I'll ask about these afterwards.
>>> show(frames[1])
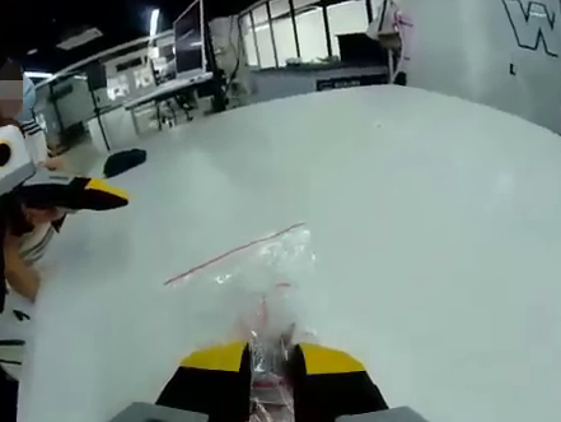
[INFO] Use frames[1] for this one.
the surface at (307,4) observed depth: 360 cm
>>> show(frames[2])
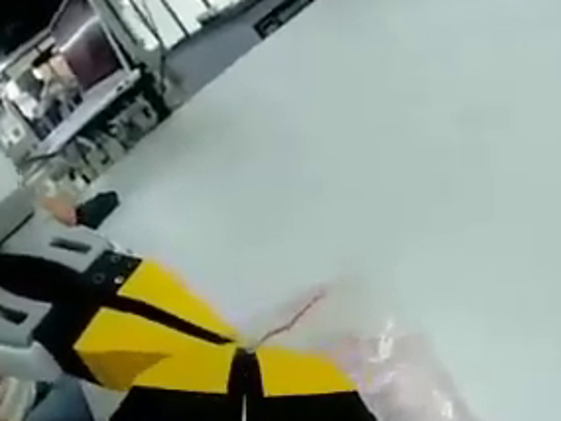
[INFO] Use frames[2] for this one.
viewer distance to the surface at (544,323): 15 cm
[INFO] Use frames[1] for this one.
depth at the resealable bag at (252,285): 19 cm
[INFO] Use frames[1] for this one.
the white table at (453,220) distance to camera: 22 cm
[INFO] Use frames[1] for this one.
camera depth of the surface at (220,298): 18 cm
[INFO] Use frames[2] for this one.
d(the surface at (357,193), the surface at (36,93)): 556 cm
